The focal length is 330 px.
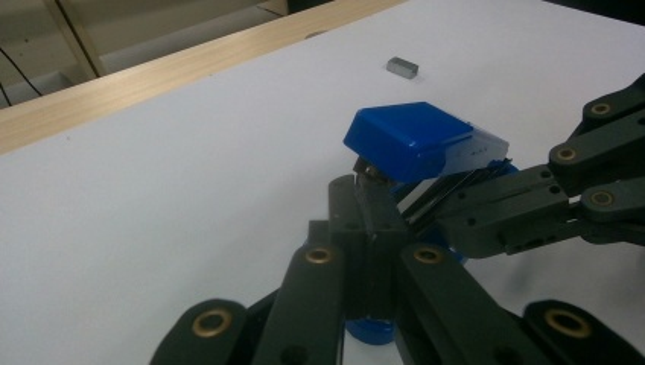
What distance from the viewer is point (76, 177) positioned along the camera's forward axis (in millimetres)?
193

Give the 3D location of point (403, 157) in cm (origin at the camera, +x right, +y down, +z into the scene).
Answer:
(2.1, -0.7, 8.5)

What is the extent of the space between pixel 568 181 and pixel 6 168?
28.1 centimetres

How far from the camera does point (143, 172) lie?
0.643ft

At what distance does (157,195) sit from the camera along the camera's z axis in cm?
18.5

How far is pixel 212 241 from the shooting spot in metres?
0.166

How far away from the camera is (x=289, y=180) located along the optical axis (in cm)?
19.5

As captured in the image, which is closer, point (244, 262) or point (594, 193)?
point (594, 193)

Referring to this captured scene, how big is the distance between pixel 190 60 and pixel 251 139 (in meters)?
0.172

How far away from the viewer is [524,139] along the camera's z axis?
225 mm

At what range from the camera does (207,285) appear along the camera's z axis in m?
0.150

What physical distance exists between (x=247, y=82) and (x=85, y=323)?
19.2cm

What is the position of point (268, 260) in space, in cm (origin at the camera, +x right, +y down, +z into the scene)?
(-2.6, 3.7, 15.9)

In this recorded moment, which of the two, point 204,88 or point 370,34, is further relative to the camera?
point 370,34

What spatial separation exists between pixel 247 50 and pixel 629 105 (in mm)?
323

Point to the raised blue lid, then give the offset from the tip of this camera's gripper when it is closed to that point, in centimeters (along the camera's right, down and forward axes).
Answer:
(411, 140), offset (1.3, -1.8, -2.9)

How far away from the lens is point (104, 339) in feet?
0.437
